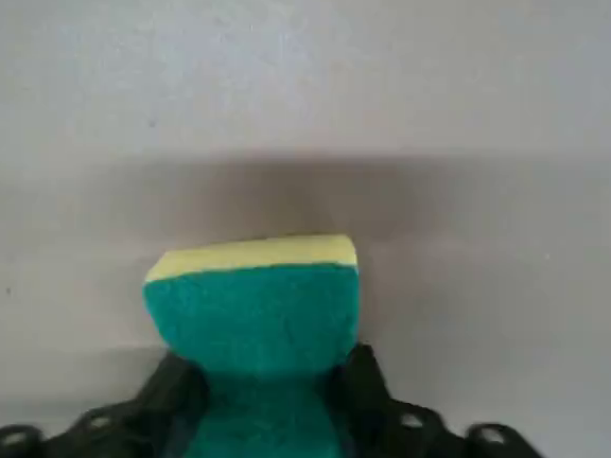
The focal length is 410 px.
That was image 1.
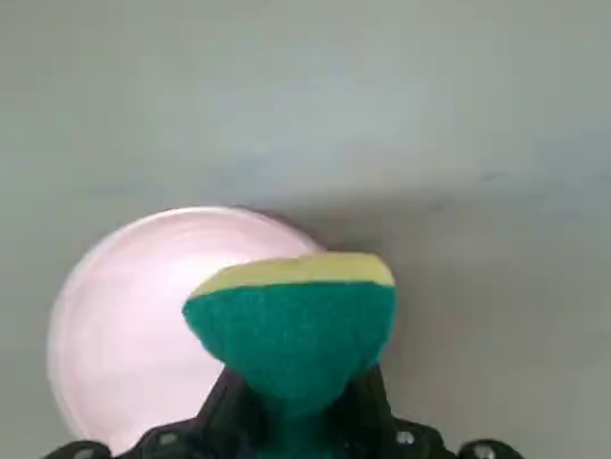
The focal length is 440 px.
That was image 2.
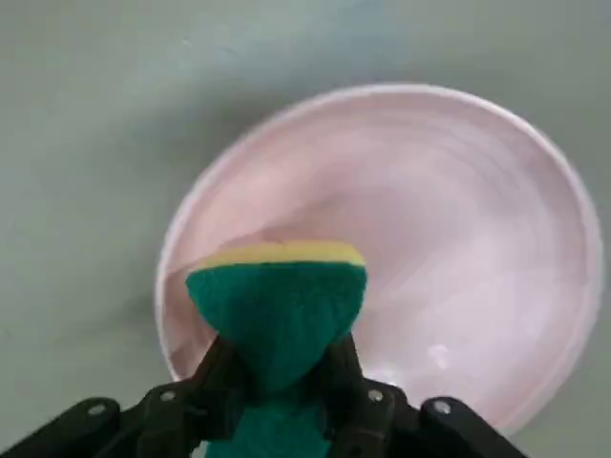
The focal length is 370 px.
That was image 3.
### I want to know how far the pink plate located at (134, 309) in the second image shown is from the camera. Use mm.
298 millimetres.

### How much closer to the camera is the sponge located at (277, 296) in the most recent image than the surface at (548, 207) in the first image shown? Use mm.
25 millimetres.

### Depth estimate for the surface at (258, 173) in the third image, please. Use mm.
156 millimetres.

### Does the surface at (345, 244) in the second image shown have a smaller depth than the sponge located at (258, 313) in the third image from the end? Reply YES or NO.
NO.

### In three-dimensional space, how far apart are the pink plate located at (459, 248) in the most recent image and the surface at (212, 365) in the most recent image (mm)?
126 millimetres.

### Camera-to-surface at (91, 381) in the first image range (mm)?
159 millimetres.

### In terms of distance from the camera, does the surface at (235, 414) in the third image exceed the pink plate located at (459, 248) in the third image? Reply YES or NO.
NO.

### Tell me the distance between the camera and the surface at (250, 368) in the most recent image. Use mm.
126 millimetres.

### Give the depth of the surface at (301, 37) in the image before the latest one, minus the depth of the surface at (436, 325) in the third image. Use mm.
79 millimetres.

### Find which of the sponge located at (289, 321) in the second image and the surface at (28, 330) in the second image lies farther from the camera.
The surface at (28, 330) in the second image.

